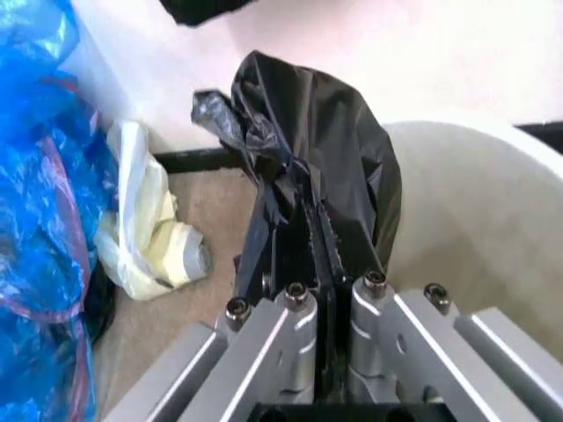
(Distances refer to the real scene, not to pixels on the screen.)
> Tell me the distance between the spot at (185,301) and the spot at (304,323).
0.531 m
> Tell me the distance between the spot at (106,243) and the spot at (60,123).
0.181 m
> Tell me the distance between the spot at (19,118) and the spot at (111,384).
0.383 m
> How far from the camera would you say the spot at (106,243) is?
0.554 m
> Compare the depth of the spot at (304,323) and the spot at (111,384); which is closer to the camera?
the spot at (304,323)
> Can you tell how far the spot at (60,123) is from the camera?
0.514 m
